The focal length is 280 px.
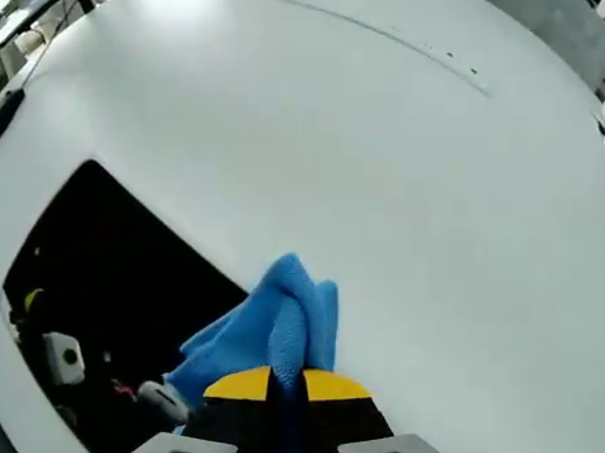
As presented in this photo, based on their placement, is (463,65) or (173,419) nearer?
(173,419)

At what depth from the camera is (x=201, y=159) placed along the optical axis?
0.17m

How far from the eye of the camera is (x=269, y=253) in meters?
0.15

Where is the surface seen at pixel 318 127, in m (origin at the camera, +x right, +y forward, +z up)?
(0.012, 0.187, 0.070)

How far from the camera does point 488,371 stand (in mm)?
132

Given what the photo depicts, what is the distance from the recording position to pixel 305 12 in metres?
0.26

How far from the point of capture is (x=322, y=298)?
11.9 centimetres

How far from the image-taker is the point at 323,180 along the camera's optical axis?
6.74 inches

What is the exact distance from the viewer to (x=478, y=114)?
213 mm

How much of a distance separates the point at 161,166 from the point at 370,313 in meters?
0.16

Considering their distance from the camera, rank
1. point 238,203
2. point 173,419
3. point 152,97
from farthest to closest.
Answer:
point 152,97
point 238,203
point 173,419

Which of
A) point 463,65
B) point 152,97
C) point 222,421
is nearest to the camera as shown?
point 222,421

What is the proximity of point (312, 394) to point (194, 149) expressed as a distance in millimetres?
166

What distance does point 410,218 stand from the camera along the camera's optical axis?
165 mm

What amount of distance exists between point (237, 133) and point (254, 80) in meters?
0.06

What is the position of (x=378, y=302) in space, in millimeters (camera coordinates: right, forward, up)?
(43, 146, -41)

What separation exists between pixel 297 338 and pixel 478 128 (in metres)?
0.23

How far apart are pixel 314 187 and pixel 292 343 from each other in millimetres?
96

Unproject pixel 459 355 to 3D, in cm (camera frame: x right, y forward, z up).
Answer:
(9.8, 13.6, -7.6)

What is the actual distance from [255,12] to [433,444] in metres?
0.44

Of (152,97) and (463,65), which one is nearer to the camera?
(152,97)

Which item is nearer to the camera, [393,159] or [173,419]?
[173,419]

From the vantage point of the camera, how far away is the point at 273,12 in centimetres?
25.8
